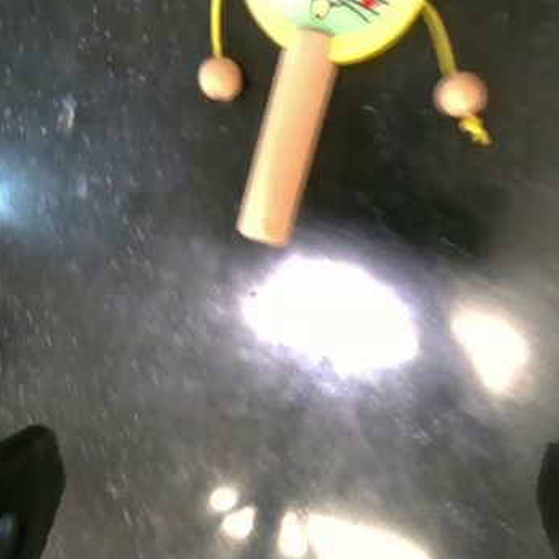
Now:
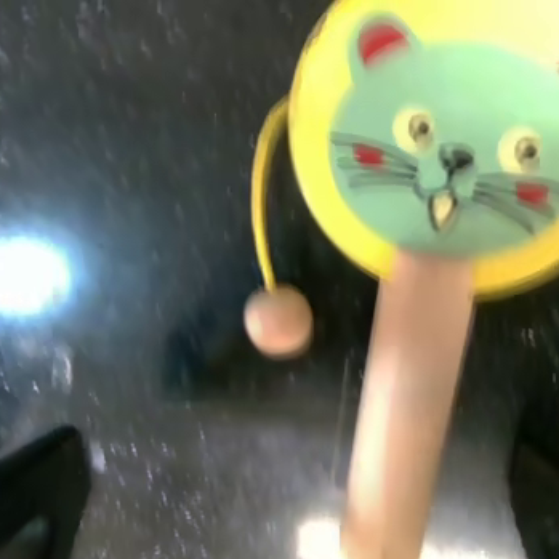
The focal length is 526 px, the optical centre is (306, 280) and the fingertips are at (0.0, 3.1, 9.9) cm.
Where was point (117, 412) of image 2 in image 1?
[101, 152]
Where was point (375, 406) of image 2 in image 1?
[274, 118]
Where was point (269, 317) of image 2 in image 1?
[215, 72]
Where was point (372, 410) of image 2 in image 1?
[272, 121]
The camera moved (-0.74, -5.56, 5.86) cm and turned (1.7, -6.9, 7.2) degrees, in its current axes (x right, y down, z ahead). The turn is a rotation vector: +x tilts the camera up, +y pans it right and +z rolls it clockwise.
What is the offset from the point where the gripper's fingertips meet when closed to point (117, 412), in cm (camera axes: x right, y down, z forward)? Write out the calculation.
In image 1: (101, 152)
Lens distortion: small
With the camera's turn undone = (101, 152) rotated by (-1.7, 6.9, -7.2) degrees = (159, 195)
Disparity in y = 195 - 412 = -217 px
Pixels from centre = 195 - 280 = -85 px
Depth = (focal length * move down - pixels from centre * move ahead) / disparity = (526 * (-5.56) - (-85) * 5.86) / (-217) = (-2924.56 - (-498.1)) / (-217) = -2426.46 / (-217) = 11.2 cm
Right of the camera = (x - centre x) * depth / focal length = (117 - 306) * 11.2 / 526 = -4.0 cm
Down from the camera = (y - centre y) * depth / focal length = (412 - 280) * 11.2 / 526 = 2.8 cm
Offset = (right, down, depth) - fingertips = (-4.0, 2.8, 11.2) - (0.0, 3.1, 9.9) = (-4.0, -0.3, 1.3) cm
Between the fingers? maybe
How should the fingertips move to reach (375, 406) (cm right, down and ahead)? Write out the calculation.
In image 1: (274, 118)
Lens distortion: small
With the camera's turn undone = (274, 118) rotated by (-1.7, 6.9, -7.2) degrees = (318, 137)
Disparity in y = 137 - 406 = -269 px
Pixels from centre = 137 - 280 = -143 px
Depth = (focal length * move down - pixels from centre * move ahead) / disparity = (526 * (-5.56) - (-143) * 5.86) / (-269) = (-2924.56 - (-837.98)) / (-269) = -2086.58 / (-269) = 7.8 cm
Right of the camera = (x - centre x) * depth / focal length = (375 - 306) * 7.8 / 526 = 1.0 cm
Down from the camera = (y - centre y) * depth / focal length = (406 - 280) * 7.8 / 526 = 1.9 cm
Offset = (right, down, depth) - fingertips = (1.0, 1.9, 7.8) - (0.0, 3.1, 9.9) = (1.0, -1.2, -2.1) cm
Between the fingers? no
